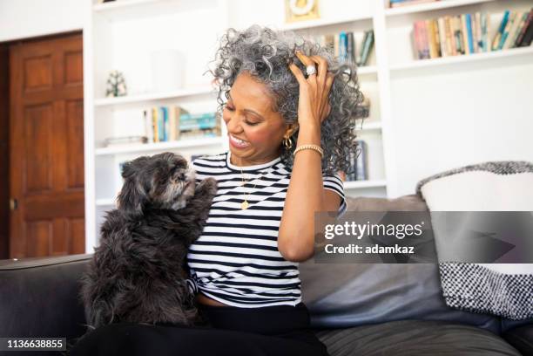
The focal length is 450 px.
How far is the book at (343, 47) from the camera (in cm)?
296.9
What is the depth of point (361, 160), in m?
2.947
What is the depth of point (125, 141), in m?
3.285
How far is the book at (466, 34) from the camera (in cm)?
278.3
